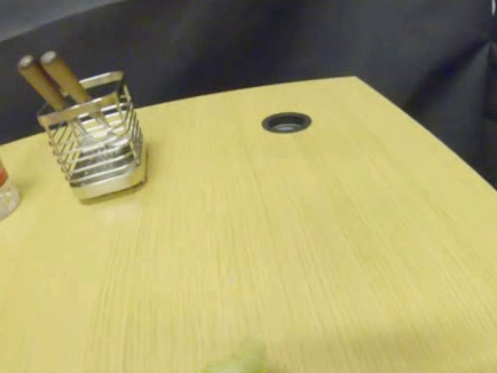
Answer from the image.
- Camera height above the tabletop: 19 cm
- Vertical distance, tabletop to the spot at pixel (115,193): 0 cm
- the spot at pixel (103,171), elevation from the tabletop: 3 cm
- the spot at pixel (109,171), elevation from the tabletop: 3 cm
